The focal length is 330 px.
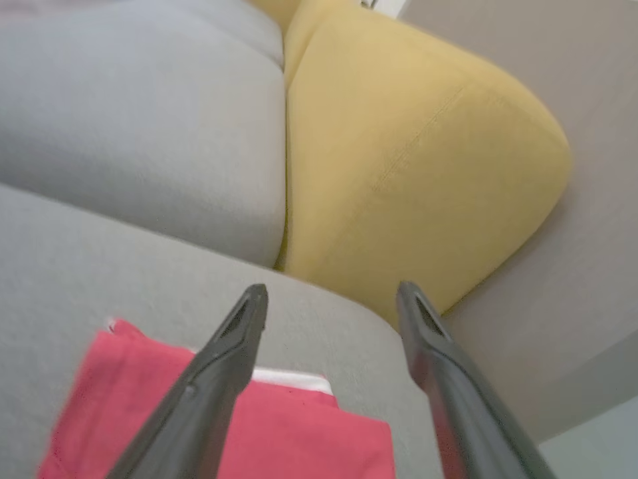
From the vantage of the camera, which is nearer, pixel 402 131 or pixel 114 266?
pixel 114 266

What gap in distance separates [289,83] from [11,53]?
1.010 m

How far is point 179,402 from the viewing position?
2.56 inches

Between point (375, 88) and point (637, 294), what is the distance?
45.2cm

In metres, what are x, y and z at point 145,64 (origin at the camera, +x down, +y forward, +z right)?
(-0.356, 0.692, -0.353)

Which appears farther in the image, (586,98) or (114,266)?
(586,98)

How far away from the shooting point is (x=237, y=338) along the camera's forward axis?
83mm

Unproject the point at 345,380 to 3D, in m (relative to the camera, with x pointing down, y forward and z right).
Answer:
(0.147, 0.329, 0.027)

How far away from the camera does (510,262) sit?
53.3 cm

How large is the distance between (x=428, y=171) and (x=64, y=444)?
421 millimetres

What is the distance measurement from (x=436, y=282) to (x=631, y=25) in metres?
0.495

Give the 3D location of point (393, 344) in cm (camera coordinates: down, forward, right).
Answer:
(14.6, 44.2, 10.4)

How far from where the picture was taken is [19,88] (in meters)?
0.451

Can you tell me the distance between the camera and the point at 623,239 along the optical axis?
40.2cm

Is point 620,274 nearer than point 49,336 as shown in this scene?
No

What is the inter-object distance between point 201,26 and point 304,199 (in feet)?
3.409

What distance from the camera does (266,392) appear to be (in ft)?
0.732

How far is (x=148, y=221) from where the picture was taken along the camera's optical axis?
0.471 meters

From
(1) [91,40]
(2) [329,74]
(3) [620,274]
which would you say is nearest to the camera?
(3) [620,274]

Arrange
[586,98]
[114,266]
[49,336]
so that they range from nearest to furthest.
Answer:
[49,336] → [114,266] → [586,98]

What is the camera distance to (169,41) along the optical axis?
90.2 cm

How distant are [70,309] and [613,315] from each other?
575 millimetres

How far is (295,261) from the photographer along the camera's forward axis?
22.39 inches
